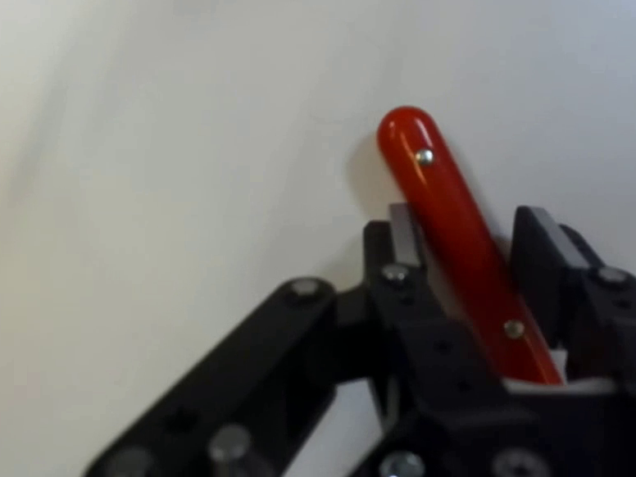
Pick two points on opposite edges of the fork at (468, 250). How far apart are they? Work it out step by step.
Real span: about 1.7 cm
Endpoints: (439, 266), (494, 238)
Apparent span = sqrt((494 - 439)^2 + (266 - 238)^2) = 62 px
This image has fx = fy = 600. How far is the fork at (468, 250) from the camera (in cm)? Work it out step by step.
Distance = focal length * real span / apparent span = 600 * 1.7 / 62 = 16.5 cm
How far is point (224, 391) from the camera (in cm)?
9.3
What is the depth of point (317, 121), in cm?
17.9
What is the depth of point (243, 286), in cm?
17.1
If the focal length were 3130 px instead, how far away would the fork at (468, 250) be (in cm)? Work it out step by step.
Distance = focal length * real span / apparent span = 3130 * 1.7 / 62 = 85.8 cm
